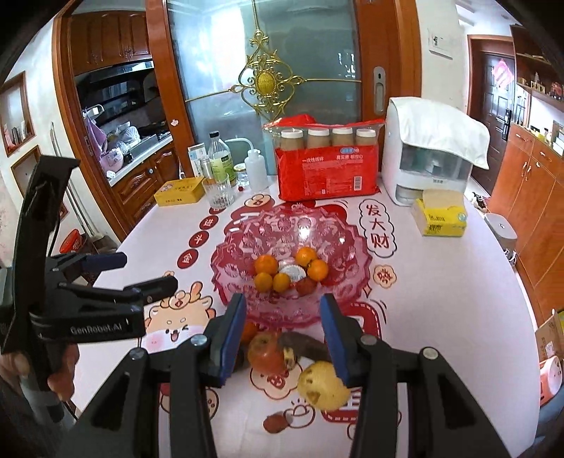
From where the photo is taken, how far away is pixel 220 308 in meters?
0.378

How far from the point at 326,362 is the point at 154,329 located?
0.329m

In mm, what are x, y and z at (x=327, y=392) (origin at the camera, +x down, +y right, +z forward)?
(178, 53, 207)

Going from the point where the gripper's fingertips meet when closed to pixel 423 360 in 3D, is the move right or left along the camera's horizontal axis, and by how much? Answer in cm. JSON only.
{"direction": "right", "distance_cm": 5.3}

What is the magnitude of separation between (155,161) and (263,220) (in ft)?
5.131

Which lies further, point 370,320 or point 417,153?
point 417,153

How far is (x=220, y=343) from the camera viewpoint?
0.078 m

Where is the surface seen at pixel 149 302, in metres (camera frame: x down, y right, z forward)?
(0.044, -0.098, 0.132)

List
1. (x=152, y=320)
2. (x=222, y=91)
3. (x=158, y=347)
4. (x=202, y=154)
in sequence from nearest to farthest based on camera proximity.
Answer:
(x=158, y=347) < (x=152, y=320) < (x=222, y=91) < (x=202, y=154)

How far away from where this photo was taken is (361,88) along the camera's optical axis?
50.0 cm

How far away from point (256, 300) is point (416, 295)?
0.300m

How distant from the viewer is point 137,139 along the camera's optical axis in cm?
132.0

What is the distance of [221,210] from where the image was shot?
2.014ft

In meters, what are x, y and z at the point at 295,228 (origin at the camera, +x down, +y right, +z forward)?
(-0.030, 0.028, 0.466)

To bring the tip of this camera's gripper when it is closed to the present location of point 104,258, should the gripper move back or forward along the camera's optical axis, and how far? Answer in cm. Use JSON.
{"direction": "forward", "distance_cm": 4.3}

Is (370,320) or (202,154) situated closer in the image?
(370,320)

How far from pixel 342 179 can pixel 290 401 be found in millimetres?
522

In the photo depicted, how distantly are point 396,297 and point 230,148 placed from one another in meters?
0.680

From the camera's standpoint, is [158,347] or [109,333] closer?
[109,333]

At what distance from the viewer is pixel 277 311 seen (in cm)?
32.8

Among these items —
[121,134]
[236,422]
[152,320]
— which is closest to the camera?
[236,422]

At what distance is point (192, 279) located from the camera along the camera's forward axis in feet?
1.426

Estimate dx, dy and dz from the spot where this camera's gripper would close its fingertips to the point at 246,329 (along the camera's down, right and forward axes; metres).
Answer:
(0.097, -0.056, 0.181)

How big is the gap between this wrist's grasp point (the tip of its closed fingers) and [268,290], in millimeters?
258

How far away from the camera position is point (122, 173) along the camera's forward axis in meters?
1.139

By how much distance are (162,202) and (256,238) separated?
0.464 meters

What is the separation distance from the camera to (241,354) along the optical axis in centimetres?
28.2
